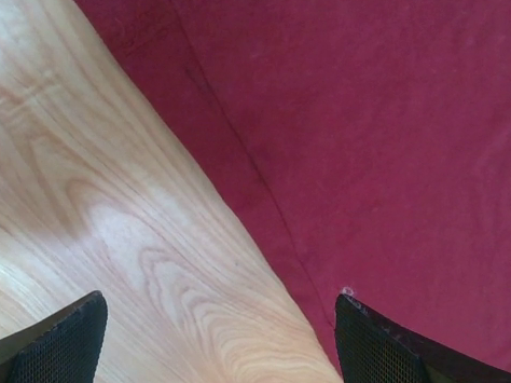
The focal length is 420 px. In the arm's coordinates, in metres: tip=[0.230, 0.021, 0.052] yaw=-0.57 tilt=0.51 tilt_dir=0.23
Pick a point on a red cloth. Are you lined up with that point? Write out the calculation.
Red cloth: pixel (373, 126)
Going straight down, the gripper lands at: (181, 246)
Error right in the picture ≈ 0.092 m
Error up in the picture ≈ 0.047 m
Picture right, in the arm's axes = (cos(yaw), sin(yaw)) = (cos(-0.57), sin(-0.57)) = (0.842, -0.540)
Picture up, in the arm's axes = (-sin(yaw), cos(yaw)) = (0.540, 0.842)
Move = error right * picture right + error up * picture up = 0.092 * (0.842, -0.540) + 0.047 * (0.540, 0.842) = (0.103, -0.010) m
New position = tip + move = (0.230, 0.021) + (0.103, -0.010) = (0.333, 0.011) m
Distance to move = sqrt(0.103^2 + (-0.010)^2) = 0.103 m
Lined up (within 0.02 m)? 0.103 >= 0.02, so no
